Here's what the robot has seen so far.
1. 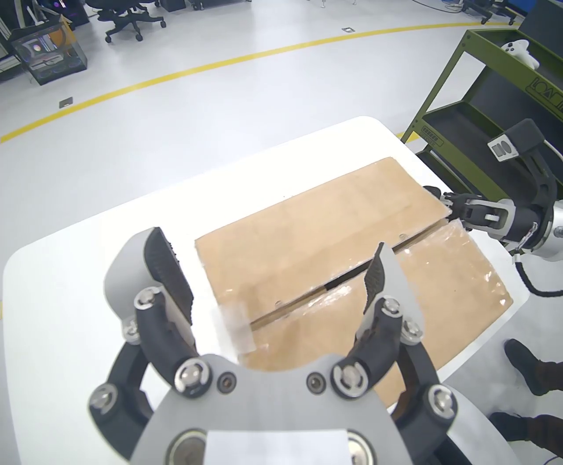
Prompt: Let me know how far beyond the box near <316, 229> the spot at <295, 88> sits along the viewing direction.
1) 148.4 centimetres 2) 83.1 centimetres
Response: 1

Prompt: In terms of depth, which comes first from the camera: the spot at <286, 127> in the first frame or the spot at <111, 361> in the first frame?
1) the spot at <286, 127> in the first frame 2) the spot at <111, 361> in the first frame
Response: 2

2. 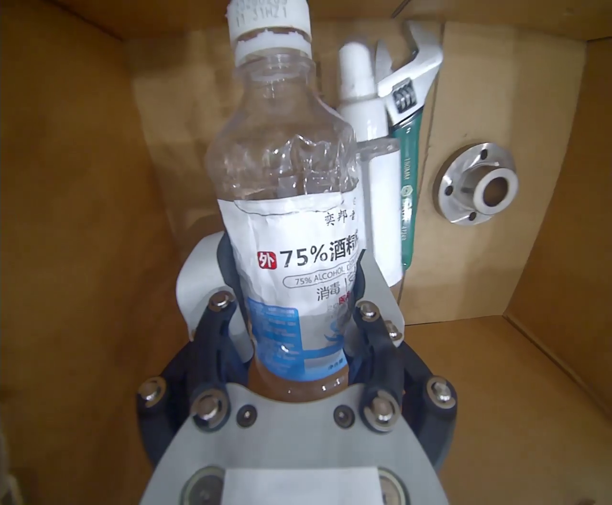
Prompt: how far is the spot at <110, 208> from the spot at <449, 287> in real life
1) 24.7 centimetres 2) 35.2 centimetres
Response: 1

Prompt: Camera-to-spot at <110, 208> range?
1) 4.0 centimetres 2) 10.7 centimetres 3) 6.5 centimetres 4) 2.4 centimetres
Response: 2

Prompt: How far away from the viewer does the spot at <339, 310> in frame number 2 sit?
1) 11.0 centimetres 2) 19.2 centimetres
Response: 1

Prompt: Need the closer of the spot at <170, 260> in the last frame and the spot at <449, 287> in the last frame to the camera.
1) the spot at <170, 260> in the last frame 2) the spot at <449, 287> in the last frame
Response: 1

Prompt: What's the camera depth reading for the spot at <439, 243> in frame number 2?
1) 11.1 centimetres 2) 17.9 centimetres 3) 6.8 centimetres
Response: 2

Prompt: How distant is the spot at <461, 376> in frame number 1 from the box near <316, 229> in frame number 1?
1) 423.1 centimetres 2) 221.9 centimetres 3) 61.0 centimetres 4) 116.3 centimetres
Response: 4

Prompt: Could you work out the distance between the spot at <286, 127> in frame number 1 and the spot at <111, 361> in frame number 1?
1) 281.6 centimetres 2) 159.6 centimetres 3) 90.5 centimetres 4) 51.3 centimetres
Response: 2

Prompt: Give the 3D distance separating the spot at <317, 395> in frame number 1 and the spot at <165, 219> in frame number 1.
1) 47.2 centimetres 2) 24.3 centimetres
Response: 1

